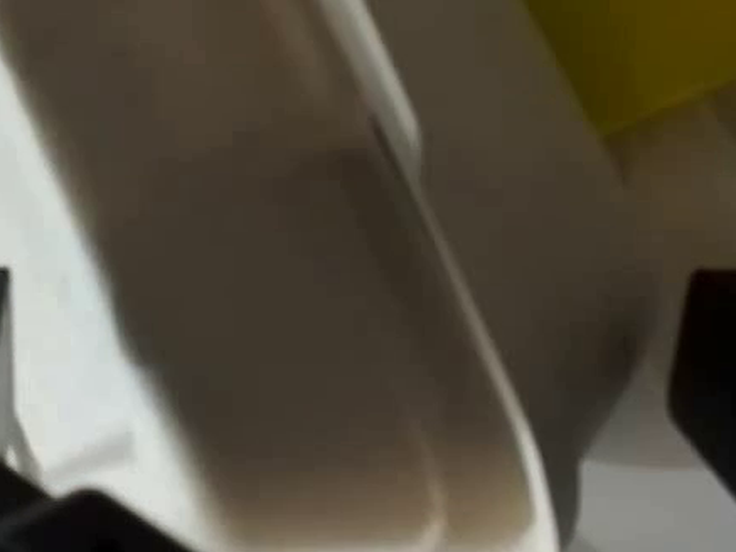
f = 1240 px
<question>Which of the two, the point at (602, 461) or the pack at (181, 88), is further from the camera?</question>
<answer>the point at (602, 461)</answer>
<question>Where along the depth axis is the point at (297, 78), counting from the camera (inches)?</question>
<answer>6.0 inches</answer>
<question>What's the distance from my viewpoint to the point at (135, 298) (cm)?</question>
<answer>15.0 centimetres</answer>
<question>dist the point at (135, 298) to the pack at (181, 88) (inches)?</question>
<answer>1.1 inches</answer>
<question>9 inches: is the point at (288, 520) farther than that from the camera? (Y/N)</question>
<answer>N</answer>
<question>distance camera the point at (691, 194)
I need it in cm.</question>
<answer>21.9 centimetres</answer>
